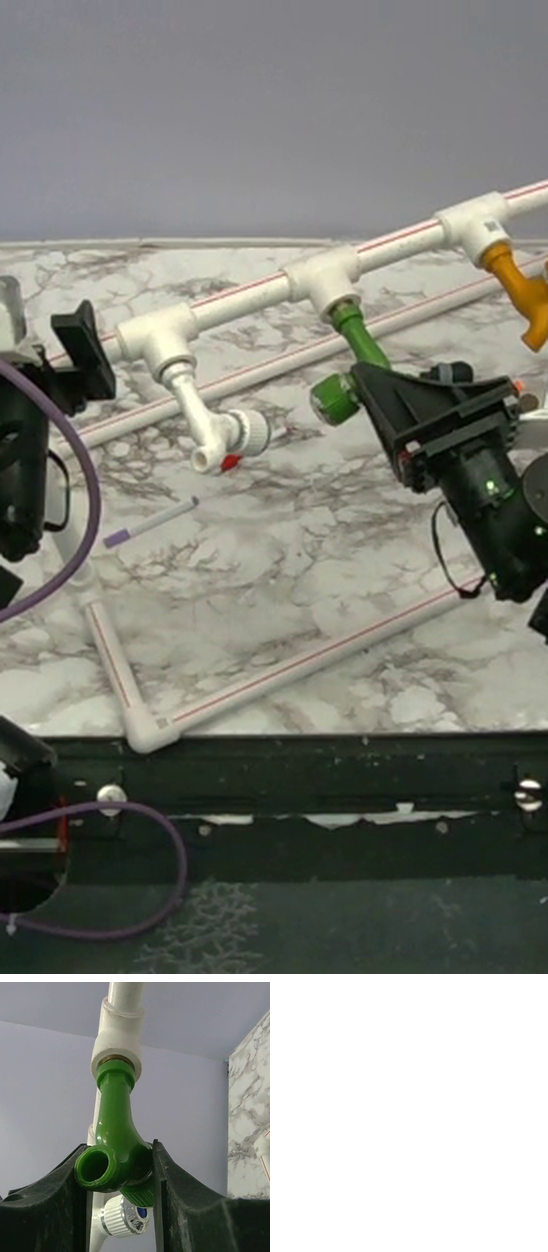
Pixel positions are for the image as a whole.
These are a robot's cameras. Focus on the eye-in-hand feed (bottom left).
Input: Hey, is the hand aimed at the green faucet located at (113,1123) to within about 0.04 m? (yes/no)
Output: Yes
